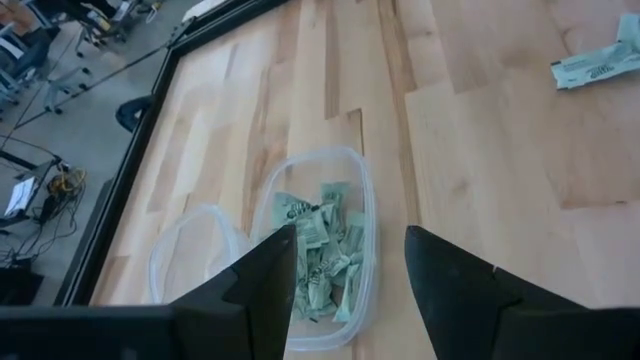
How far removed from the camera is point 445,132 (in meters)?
0.27

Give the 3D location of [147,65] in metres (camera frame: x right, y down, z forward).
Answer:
(-1.717, -1.151, 3.143)

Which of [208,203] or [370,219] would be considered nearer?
[370,219]

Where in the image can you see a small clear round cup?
(195,262)

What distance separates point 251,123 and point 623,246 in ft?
1.19

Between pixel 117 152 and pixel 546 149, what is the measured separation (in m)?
2.94

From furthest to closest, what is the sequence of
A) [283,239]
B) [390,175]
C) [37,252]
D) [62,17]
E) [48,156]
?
[62,17], [48,156], [37,252], [390,175], [283,239]

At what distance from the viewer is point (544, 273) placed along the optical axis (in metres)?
0.20

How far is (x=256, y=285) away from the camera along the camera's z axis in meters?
0.07

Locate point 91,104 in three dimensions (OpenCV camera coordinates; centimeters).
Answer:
(-237.3, -80.6, 328.6)

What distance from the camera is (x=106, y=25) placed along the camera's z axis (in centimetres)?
378.1

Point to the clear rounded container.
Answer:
(322, 249)

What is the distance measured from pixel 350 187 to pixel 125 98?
337.5 centimetres

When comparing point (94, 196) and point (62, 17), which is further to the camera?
point (62, 17)

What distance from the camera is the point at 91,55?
4013 mm

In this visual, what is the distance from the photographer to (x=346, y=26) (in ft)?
1.34

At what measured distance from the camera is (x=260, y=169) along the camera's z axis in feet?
1.18

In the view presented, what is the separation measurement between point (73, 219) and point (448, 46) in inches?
111.68

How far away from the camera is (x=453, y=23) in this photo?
0.33 meters
